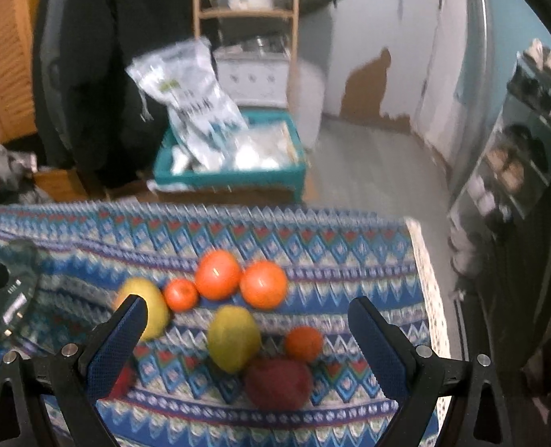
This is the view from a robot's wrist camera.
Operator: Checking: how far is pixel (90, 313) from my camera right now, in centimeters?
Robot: 27 centimeters
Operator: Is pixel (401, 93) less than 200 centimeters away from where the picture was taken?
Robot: Yes
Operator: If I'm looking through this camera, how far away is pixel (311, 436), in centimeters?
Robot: 20 centimeters
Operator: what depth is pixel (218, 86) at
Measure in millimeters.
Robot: 586 millimeters
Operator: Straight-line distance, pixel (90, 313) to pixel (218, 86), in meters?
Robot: 0.61 meters
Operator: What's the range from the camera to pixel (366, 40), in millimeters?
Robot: 1120 millimeters
